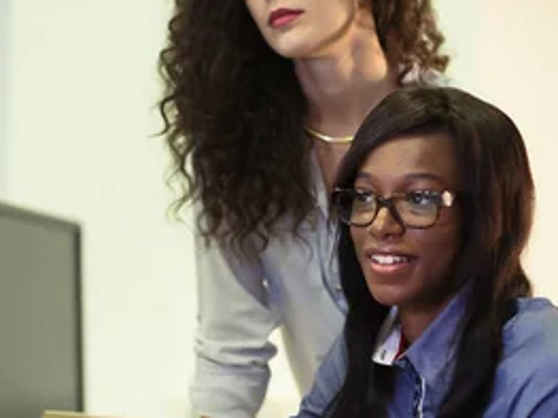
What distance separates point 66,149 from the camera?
3.64 m

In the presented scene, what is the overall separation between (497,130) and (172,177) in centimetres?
86

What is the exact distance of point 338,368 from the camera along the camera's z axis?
2259 mm

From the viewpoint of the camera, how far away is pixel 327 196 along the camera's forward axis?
2.73 m

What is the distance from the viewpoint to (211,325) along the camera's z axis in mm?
2801

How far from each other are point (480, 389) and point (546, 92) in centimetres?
176

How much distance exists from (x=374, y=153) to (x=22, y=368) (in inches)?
40.0

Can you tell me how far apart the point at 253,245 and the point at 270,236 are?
3 cm

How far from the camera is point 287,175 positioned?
107 inches

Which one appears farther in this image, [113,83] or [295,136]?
[113,83]

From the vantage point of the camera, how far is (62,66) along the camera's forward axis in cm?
363

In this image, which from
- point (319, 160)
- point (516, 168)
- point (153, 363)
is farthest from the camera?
point (153, 363)

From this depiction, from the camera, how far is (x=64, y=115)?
3.63m

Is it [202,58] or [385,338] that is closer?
[385,338]

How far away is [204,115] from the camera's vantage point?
9.22 feet

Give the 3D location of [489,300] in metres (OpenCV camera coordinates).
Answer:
(0.27, 0.12, 2.09)

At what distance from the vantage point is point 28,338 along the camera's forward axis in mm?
2960

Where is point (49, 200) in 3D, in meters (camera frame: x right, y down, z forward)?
(-0.52, -0.02, 3.62)

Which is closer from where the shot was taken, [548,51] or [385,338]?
[385,338]

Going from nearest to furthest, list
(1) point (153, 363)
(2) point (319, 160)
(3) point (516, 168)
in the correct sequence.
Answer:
(3) point (516, 168) → (2) point (319, 160) → (1) point (153, 363)

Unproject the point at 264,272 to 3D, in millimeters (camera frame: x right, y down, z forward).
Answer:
(-26, 111, 2782)

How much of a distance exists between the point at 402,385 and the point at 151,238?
5.14 feet

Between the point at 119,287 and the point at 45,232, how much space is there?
0.51 meters
